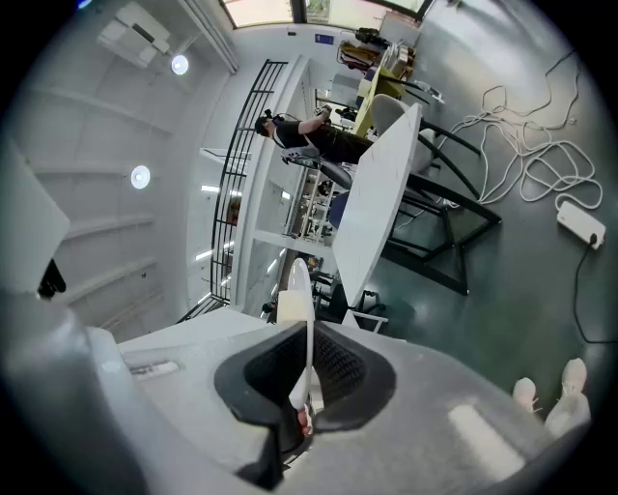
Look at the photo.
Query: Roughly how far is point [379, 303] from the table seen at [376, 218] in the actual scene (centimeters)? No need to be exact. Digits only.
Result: 131
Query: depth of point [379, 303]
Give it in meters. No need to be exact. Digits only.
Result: 1.43
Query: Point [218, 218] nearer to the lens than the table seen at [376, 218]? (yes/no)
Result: No.
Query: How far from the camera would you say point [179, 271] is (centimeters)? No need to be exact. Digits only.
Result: 376
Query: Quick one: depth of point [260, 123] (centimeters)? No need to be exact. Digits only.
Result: 118
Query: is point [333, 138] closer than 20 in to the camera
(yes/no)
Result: No.
